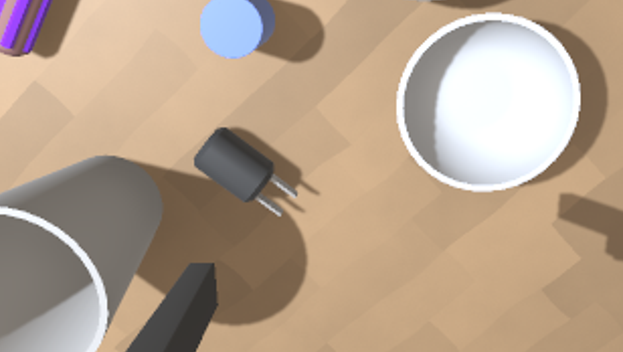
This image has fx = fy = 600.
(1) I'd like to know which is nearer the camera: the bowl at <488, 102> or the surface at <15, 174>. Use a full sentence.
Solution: Measured from the camera, the closer of the bowl at <488, 102> and the surface at <15, 174> is the bowl at <488, 102>.
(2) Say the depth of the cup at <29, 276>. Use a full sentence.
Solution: The camera sees the cup at <29, 276> at a depth of 30.1 cm.
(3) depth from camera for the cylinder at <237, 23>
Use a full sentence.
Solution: In camera coordinates, the cylinder at <237, 23> has a depth of 26.0 cm.
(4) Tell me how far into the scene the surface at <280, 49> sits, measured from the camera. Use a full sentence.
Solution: From the lens, the surface at <280, 49> is about 29.6 cm away.
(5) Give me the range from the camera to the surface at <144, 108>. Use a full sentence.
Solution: In this image, the depth of the surface at <144, 108> is roughly 31.4 cm.
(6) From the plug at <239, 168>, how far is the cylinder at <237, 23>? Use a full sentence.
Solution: The cylinder at <237, 23> lies at a distance from the plug at <239, 168> of about 7.1 cm.
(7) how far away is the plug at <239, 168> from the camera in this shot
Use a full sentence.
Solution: The depth of the plug at <239, 168> is 29.4 cm.
